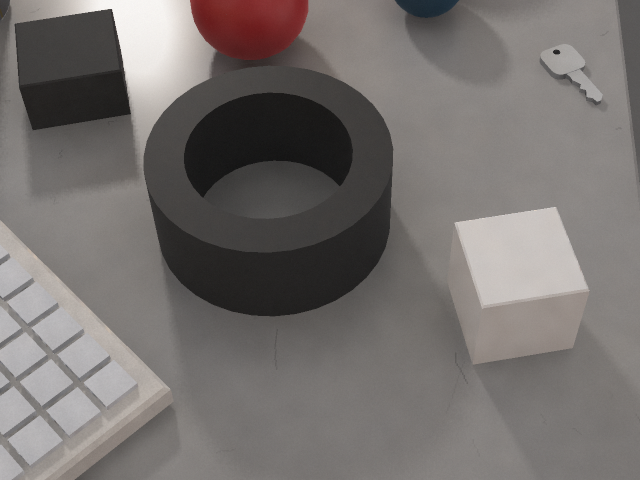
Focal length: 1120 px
1. Of the two, the block at pixel (71, 69) and the cube at pixel (516, 285), which is closest to the camera?
the cube
2. farther from camera: the key at pixel (570, 69) or the spot at (59, 288)?
the key at pixel (570, 69)
3. Is the camera more than 27 centimetres away from the spot at (579, 329)? True or false?
true
4. How far is the block at pixel (71, 69) to the cube at pixel (516, 285) in cm? Round it. Say it as you would aloud.
twenty-five centimetres
5. I want to know how far the spot at (239, 1) is from the camera. [cm] Round it. Say it as you would aloud.
fifty-seven centimetres
